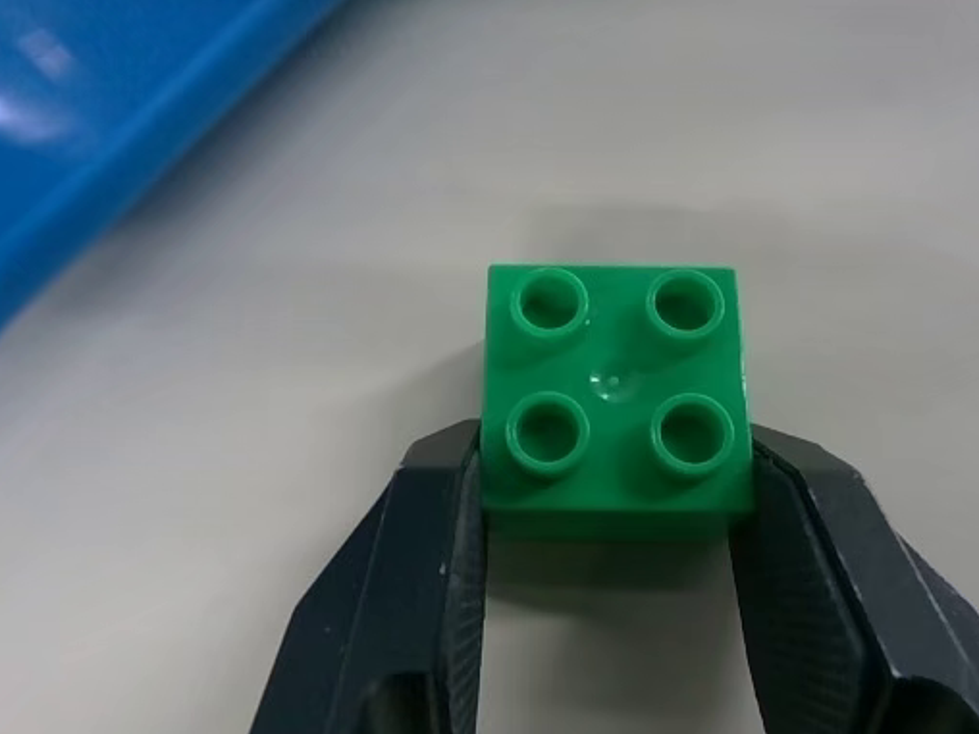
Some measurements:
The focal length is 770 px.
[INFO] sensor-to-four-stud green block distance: 9.1 centimeters.
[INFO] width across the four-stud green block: 3.1 centimeters.
